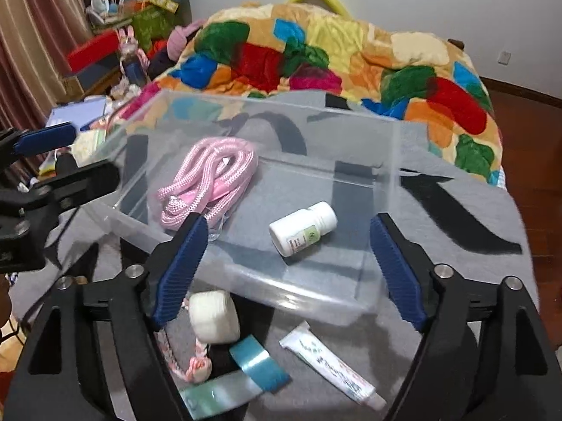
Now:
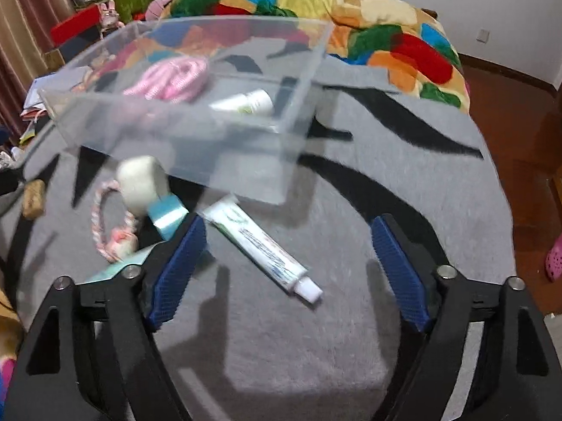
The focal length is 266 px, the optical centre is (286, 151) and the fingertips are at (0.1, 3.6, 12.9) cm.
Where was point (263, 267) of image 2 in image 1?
[338, 387]
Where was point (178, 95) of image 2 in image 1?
[228, 193]
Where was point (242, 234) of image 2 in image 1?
[319, 363]
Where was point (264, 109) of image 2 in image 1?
[328, 225]
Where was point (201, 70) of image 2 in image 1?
[249, 160]
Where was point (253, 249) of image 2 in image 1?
[330, 375]
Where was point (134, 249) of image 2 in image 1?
[210, 373]
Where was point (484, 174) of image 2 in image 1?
[521, 271]
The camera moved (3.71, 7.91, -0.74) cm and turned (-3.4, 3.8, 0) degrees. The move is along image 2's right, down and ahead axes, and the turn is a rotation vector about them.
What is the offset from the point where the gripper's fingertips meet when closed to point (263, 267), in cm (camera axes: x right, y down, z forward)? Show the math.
Same point in image 1: (338, 387)
Lens distortion: too large to triangulate
Estimated depth ≈ 13.4 cm
Right of the camera ≈ -1.2 cm
Down from the camera ≈ 6.3 cm
Offset = (right, down, depth) - fingertips = (-1.2, 6.3, 13.4) - (0.1, 3.6, 12.9) = (-1.3, 2.7, 0.5) cm
If I closed now, would that point be between the fingertips? no
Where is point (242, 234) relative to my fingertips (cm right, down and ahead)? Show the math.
Same point in image 1: (319, 363)
Lens distortion: too large to triangulate
Estimated depth ≈ 14.4 cm
Right of the camera ≈ -2.5 cm
Down from the camera ≈ 4.7 cm
Offset = (right, down, depth) - fingertips = (-2.5, 4.7, 14.4) - (0.1, 3.6, 12.9) = (-2.6, 1.1, 1.5) cm
If I closed now, would that point be between the fingertips? maybe
